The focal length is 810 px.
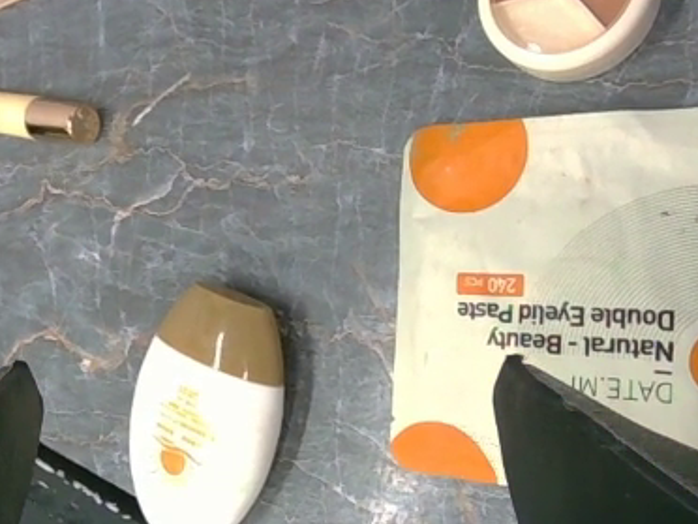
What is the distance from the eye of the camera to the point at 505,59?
10.35 inches

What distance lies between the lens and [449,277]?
0.265m

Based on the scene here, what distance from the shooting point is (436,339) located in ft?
0.873

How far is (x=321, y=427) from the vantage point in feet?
0.939

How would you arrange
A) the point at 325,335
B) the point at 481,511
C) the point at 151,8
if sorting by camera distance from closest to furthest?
the point at 481,511 → the point at 325,335 → the point at 151,8

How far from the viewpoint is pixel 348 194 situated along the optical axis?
28.5cm

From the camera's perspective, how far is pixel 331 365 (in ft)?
0.938

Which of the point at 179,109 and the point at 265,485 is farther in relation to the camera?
the point at 179,109

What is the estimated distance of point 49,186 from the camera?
13.89 inches

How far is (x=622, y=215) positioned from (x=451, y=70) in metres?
0.072

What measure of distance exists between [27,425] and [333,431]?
6.26 inches

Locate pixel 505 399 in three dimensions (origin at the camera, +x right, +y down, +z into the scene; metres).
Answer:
(0.028, 0.025, 0.148)

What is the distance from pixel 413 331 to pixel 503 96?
0.080m

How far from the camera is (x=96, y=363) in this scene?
336mm

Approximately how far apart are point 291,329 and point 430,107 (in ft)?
0.299

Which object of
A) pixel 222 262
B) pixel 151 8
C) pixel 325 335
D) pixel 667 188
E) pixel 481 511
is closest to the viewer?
pixel 667 188

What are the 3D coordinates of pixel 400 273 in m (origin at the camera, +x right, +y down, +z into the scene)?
(0.017, 0.004, 0.273)

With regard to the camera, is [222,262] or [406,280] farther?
[222,262]

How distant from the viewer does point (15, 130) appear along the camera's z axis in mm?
341

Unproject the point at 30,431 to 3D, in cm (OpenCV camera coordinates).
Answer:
(-5.7, 3.0, 13.9)

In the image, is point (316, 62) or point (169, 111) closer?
point (316, 62)

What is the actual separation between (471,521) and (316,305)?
0.293 feet

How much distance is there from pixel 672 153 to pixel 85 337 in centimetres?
23.6
